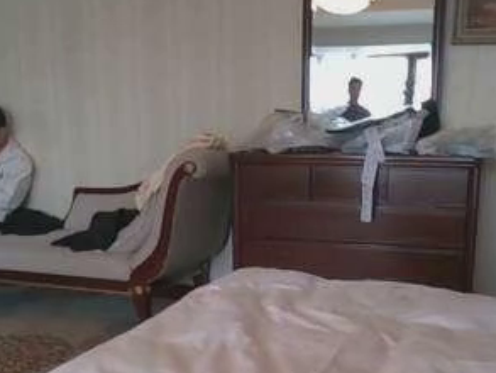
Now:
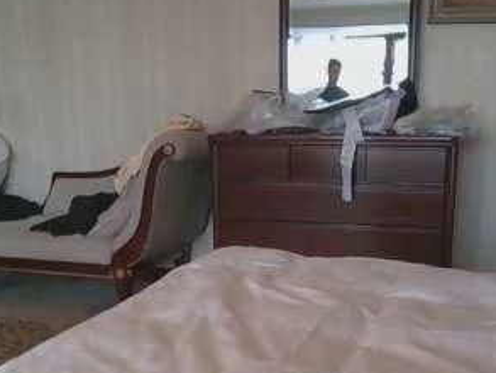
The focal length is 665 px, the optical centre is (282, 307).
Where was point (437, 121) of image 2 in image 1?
[460, 142]
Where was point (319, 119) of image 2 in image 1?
[340, 138]
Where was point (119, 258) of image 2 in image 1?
[138, 275]
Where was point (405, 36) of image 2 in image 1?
[428, 56]
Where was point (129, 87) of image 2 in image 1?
[152, 104]
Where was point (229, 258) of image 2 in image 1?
[249, 280]
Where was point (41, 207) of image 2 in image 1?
[62, 222]
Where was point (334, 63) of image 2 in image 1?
[355, 81]
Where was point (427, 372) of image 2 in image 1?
out of view
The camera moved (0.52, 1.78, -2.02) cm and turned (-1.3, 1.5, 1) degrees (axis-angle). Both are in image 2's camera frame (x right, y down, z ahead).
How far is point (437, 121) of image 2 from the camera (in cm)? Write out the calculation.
Match in image 1: (460, 142)
Lens distortion: small
Without the rotation = (460, 142) rotated by (1.3, -1.5, -1) degrees = (439, 124)
Parallax in y = 124 − 121 = 3 px, too small to triangulate
Depth by eye ≈ 293.5 cm
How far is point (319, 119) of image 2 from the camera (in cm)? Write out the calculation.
Match in image 1: (340, 138)
Lens distortion: small
Without the rotation = (340, 138) rotated by (1.3, -1.5, -1) degrees = (320, 121)
Parallax in y = 121 − 119 = 2 px, too small to triangulate
Depth by eye ≈ 311.2 cm
